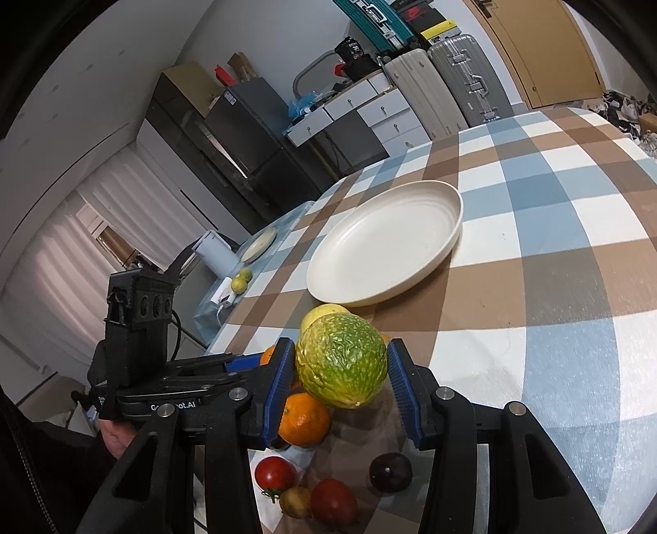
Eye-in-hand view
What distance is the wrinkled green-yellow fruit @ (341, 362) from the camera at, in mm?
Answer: 104
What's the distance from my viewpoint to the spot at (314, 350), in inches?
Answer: 4.3
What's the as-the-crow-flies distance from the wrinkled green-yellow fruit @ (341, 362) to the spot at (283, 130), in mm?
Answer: 2379
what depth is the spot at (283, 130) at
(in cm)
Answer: 193.6
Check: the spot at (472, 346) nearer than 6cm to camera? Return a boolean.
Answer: False
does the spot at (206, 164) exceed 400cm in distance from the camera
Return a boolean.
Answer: False
